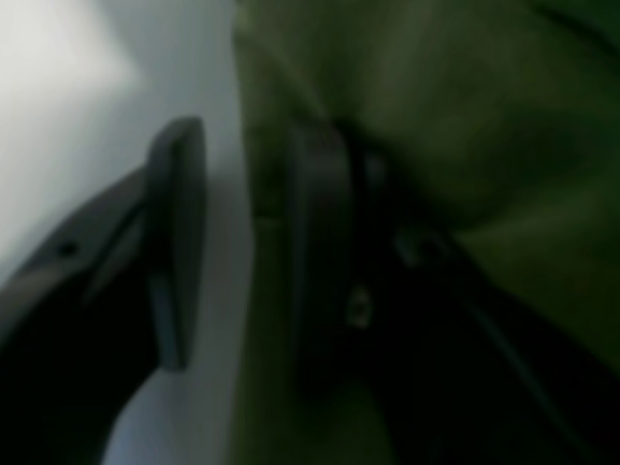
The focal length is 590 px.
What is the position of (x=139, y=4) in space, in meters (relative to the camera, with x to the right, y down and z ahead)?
(-0.034, -0.045, 0.110)

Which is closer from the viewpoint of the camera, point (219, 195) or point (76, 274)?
point (76, 274)

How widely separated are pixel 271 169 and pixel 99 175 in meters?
0.034

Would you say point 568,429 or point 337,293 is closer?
point 568,429

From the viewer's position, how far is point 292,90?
0.099 m

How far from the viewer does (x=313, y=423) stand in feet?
0.306

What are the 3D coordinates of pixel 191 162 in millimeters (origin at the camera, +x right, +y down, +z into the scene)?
(-20, -12, 95)

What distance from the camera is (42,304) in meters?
0.068

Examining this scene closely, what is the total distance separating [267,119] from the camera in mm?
98

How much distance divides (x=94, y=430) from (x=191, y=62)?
6.9 cm

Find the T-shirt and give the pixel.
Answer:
(419,52)

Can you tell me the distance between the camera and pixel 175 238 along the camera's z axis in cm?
8.4

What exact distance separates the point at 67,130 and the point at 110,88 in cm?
1.1

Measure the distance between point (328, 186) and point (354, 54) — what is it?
2.8cm

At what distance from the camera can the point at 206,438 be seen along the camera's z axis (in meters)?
0.109

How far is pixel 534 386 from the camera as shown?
64 mm

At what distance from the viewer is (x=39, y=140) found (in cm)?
10.3
